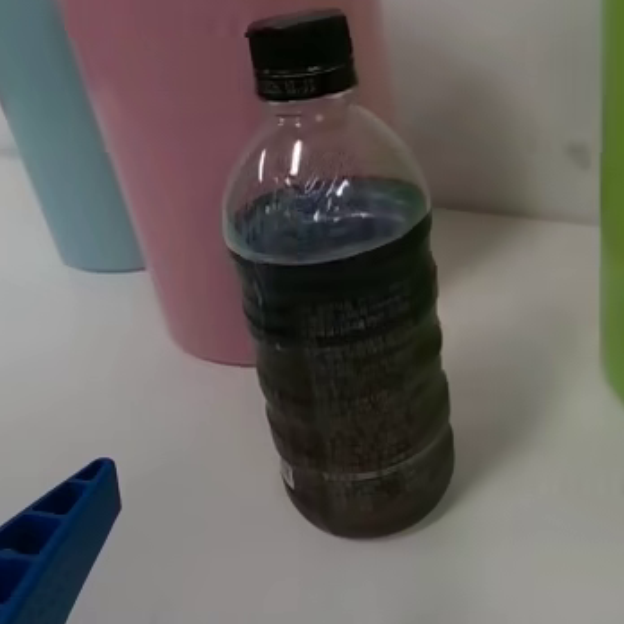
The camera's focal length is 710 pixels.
Q: which way does the bottle need to move to get to the pink bin at column 158, row 22? left or right?
A: left
Q: For grasp planning: is the width of the bottle more than 0.027 m?
A: Yes
Q: To head to the pink bin at column 158, row 22, should the bottle move down or up in the image?
A: up
